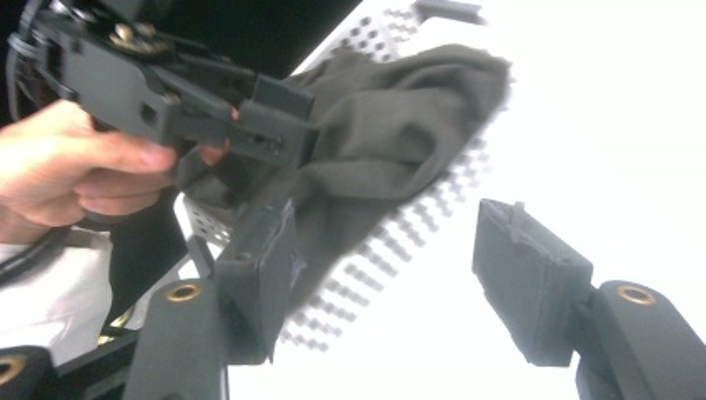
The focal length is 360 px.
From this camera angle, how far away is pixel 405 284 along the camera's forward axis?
0.283 m

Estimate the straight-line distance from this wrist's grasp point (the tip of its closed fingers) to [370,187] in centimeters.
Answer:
12.9

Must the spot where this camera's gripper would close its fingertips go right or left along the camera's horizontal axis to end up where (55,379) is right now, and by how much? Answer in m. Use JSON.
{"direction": "left", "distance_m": 0.057}

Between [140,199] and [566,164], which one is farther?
[566,164]

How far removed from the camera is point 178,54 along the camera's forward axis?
0.202 meters

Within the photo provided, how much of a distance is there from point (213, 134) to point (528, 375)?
221mm

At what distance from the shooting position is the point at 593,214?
24.1 cm

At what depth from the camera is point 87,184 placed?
19.4cm

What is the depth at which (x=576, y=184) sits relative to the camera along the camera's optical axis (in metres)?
0.256

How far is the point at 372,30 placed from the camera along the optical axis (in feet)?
1.204

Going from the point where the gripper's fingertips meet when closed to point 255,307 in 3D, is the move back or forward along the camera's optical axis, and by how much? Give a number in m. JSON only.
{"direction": "back", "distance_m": 0.042}

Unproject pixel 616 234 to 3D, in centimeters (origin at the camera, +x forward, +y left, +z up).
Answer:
(22.9, -16.9, -2.2)

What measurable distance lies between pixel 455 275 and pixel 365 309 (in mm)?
74

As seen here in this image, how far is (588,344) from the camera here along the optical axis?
68 mm

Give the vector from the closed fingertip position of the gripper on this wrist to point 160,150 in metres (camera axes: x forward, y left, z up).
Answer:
(0.060, 0.101, 0.030)

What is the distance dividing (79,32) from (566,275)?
0.680ft

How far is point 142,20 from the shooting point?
0.594ft

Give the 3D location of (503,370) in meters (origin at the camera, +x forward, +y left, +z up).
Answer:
(0.223, -0.094, -0.106)

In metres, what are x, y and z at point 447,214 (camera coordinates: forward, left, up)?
(0.283, -0.074, -0.011)

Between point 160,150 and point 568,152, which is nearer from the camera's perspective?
point 160,150

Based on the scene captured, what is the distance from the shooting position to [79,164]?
173 millimetres

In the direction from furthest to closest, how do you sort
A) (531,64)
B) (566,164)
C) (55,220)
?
(531,64)
(566,164)
(55,220)

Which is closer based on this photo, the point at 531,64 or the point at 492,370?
the point at 492,370

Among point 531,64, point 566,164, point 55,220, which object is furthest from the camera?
point 531,64

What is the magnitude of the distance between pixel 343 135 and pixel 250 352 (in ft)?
0.631

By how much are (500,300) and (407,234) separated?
0.188 metres

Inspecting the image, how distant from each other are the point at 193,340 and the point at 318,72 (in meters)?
0.317
